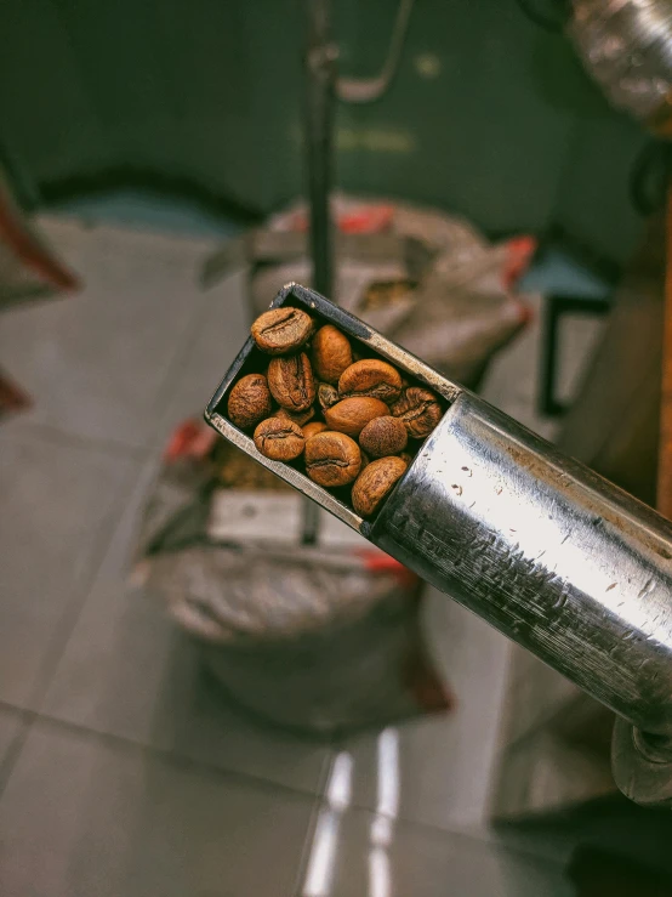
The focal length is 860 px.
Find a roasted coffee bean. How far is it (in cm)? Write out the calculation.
Position in the image: (282, 330)
Edges: (252, 338), (312, 322)
Size in the image = sqrt((312 - 252)^2 + (338 - 322)^2) = 62 px
Physical size: about 1.0 cm
Depth = focal length * physical size / size in the image = 860 * 1.0 / 62 = 13.9 cm
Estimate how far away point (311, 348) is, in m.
0.15
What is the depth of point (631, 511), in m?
0.15
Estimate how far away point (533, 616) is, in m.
0.15
